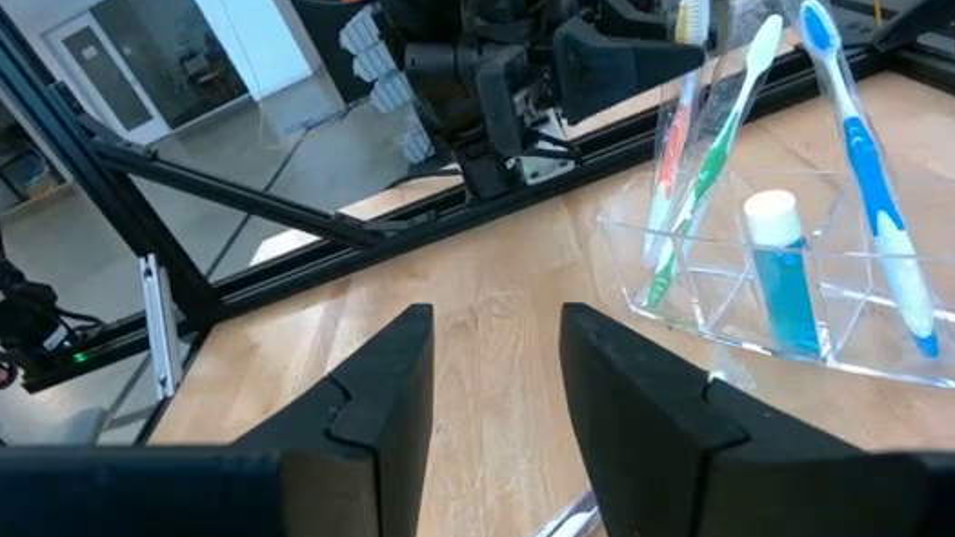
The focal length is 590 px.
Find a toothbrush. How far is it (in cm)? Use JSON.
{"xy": [823, 39], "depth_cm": 27.4}
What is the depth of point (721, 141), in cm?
32.2
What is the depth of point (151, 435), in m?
0.534
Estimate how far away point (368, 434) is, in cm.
6.0
